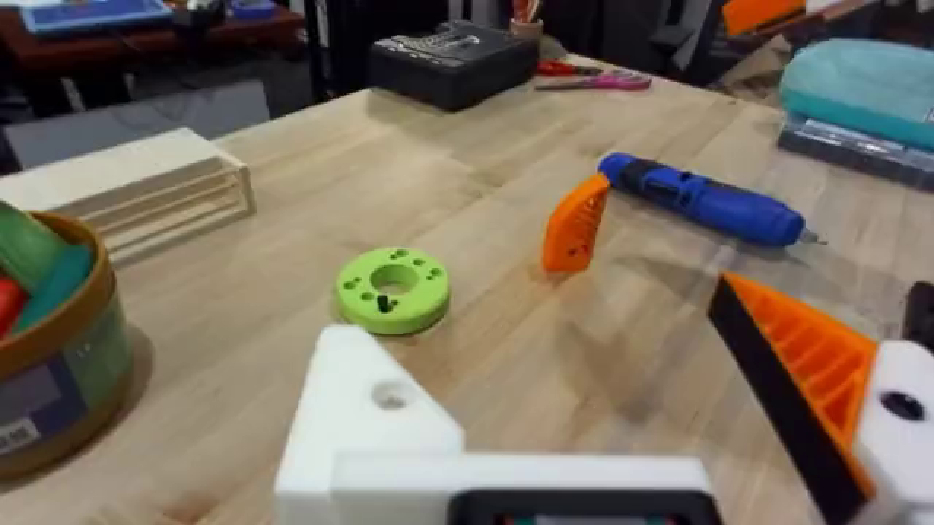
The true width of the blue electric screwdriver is 1.6 in.
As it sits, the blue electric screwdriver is 1.8 in tall.
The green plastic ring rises 1.1 in from the tabletop.
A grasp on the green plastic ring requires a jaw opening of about 3.3 in.
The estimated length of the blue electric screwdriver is 9.0 in.
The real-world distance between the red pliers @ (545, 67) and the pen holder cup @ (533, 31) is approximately 3.2 in.
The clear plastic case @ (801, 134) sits 27.0 in from the camera.
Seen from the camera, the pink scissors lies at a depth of 34.1 in.
